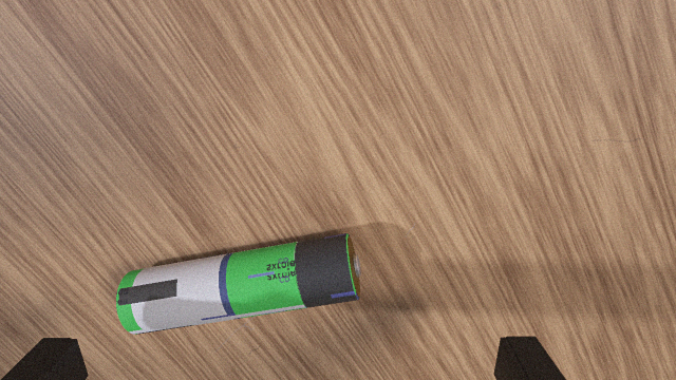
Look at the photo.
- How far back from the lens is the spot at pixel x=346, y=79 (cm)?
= 10
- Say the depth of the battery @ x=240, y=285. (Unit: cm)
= 11
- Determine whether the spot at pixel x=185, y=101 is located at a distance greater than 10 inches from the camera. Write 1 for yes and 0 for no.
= 0
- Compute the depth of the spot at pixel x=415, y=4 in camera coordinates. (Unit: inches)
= 4
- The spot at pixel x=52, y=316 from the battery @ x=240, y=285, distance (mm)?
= 76
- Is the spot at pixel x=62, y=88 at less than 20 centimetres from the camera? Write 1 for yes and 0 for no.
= 1
